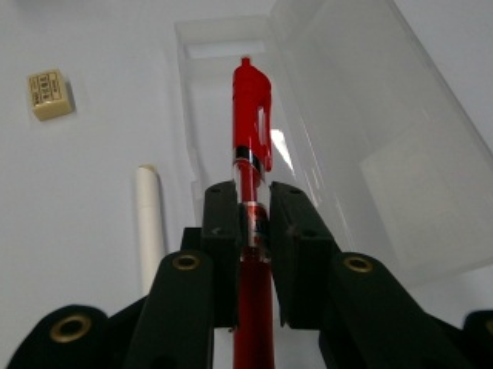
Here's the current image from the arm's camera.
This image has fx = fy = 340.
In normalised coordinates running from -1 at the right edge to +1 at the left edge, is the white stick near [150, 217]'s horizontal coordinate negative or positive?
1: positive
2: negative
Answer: 1
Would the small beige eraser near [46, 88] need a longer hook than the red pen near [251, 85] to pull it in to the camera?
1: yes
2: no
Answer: 1
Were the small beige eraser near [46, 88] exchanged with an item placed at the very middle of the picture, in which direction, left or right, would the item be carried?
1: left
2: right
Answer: 1
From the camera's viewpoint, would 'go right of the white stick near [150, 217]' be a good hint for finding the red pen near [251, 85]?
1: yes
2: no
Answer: 1
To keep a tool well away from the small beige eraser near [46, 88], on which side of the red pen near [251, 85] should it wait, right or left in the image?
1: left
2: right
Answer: 2
